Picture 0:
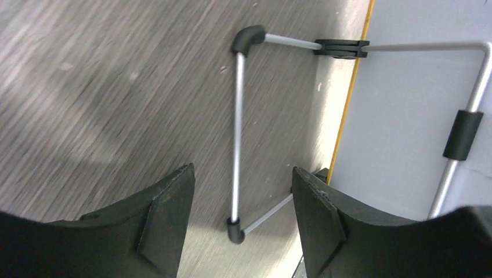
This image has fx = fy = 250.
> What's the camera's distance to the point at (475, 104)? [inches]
5.9 inches
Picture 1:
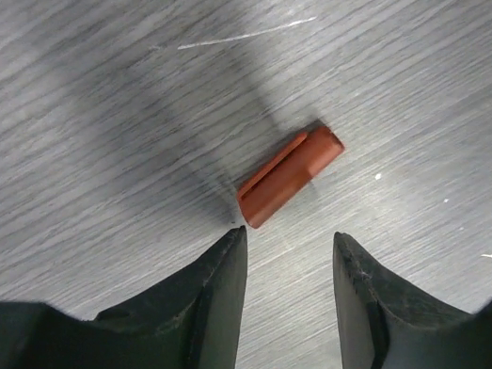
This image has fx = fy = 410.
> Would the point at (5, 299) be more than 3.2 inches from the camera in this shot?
yes
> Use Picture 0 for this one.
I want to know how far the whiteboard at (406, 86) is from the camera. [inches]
7.2 inches
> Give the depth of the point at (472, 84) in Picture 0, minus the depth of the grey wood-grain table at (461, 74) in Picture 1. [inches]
0.9 inches
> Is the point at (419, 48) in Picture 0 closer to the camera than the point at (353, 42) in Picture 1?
no
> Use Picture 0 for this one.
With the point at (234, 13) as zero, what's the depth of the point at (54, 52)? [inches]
-2.1 inches
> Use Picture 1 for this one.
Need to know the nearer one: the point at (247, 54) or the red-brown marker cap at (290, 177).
the point at (247, 54)
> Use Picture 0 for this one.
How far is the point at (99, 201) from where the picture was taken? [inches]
4.5 inches
